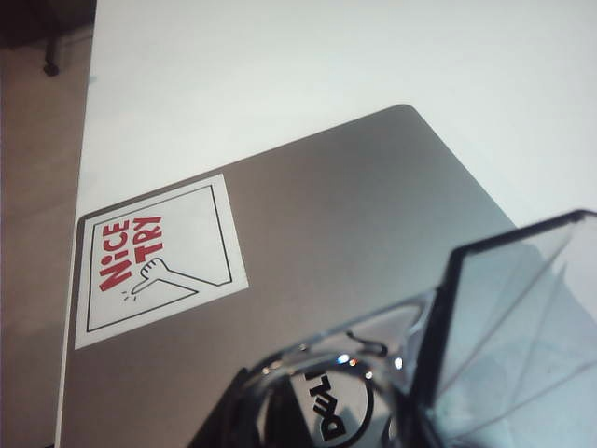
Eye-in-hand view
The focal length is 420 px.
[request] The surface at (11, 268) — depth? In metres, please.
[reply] 1.226
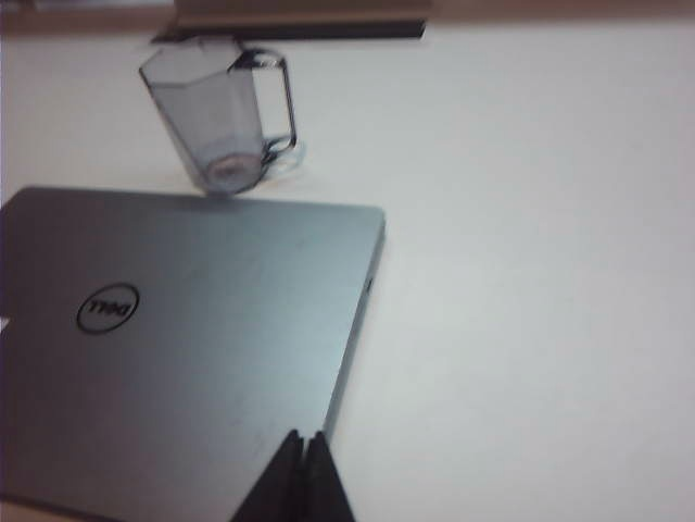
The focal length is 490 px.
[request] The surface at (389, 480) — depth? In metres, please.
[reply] 0.248
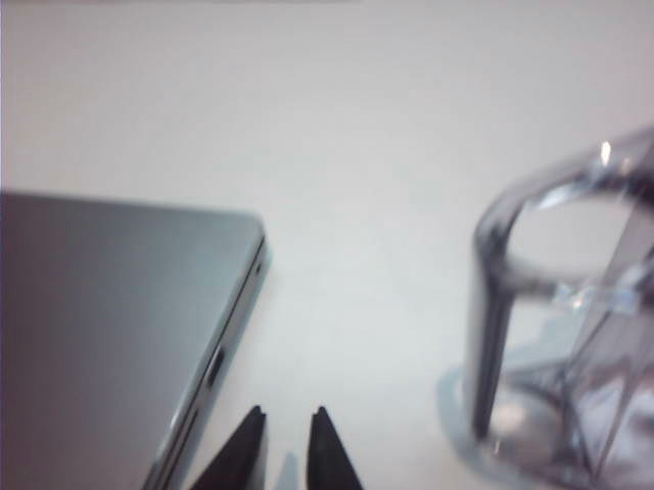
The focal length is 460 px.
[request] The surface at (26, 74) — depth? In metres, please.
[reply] 0.351
